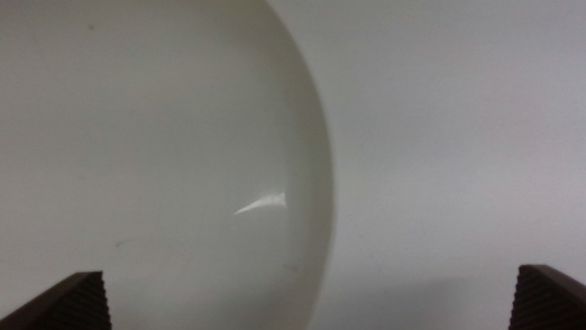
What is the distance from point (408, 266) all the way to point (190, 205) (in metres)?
0.067

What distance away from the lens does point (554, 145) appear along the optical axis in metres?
0.154

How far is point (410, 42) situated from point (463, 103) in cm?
2.6

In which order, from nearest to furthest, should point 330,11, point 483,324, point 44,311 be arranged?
point 44,311 < point 483,324 < point 330,11

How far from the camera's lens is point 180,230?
15.1 cm

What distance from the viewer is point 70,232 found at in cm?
15.3

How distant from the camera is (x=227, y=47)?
15.8 cm

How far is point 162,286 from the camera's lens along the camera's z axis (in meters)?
0.148

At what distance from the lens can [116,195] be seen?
0.154m

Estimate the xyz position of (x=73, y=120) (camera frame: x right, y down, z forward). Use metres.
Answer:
(-0.069, -0.014, 0.160)

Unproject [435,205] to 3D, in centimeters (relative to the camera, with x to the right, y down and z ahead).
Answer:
(4.2, 1.2, 15.1)

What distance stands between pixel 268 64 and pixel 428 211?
0.065 metres

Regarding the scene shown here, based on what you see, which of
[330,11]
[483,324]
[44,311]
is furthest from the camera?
[330,11]

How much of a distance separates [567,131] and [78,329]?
143 millimetres

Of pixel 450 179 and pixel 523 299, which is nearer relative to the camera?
pixel 523 299

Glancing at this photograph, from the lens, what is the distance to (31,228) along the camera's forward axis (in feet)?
0.504

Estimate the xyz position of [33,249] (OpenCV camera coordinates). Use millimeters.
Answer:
(-78, 26, 152)

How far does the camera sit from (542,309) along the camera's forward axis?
105 millimetres

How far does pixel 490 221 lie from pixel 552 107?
41 millimetres

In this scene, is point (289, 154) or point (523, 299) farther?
point (289, 154)

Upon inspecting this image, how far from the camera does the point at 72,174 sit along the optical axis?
15.6 cm

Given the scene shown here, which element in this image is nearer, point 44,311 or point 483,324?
point 44,311
